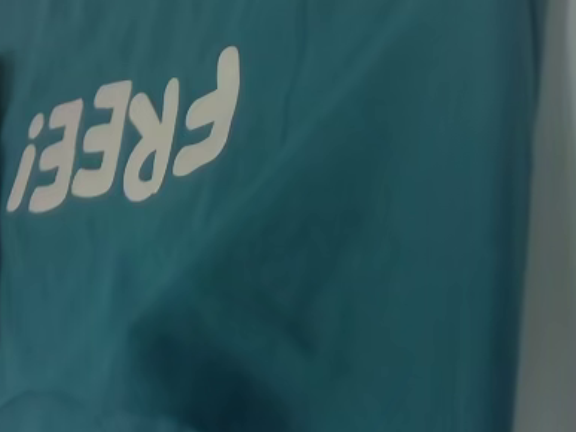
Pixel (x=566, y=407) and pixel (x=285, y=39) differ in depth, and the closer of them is pixel (x=566, y=407).
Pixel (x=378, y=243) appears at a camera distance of 26cm.
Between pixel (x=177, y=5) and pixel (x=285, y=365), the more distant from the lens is pixel (x=177, y=5).
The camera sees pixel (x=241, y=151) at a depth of 32cm.
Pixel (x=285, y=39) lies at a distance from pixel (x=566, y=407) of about 17cm.
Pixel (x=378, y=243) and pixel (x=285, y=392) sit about 5cm from each other.
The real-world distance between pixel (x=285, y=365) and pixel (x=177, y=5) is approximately 18cm.
